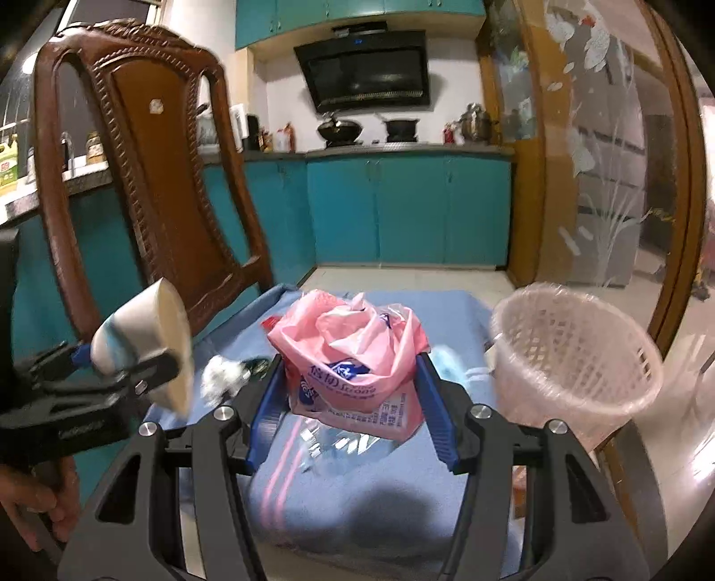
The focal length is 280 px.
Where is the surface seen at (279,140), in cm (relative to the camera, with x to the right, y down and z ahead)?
(-58.0, -117.1, 186.7)

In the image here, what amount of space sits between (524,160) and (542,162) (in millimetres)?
255

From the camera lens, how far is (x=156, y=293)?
0.14 metres

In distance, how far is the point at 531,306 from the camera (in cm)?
38.3

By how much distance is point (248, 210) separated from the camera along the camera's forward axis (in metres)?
0.49

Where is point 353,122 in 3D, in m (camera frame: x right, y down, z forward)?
(-0.001, -1.113, 1.580)

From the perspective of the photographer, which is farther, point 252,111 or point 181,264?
point 252,111

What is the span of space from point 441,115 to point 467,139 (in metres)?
0.27

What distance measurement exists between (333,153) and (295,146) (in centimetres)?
68.6

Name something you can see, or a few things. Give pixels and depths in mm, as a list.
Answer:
- basket (576, 357): 360 mm
- pink plastic bag (352, 352): 99 mm
- blue towel (357, 500): 185 mm
- carved wooden chair (148, 188): 275 mm

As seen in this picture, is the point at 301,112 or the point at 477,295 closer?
the point at 477,295

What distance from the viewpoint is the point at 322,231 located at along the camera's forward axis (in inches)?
69.33

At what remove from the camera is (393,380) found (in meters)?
0.10

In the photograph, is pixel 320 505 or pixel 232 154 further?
pixel 232 154

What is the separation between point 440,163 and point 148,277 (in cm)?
154.8

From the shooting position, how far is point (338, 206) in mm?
1664

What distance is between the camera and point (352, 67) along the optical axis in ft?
4.78

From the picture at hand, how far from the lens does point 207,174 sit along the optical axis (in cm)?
77.3
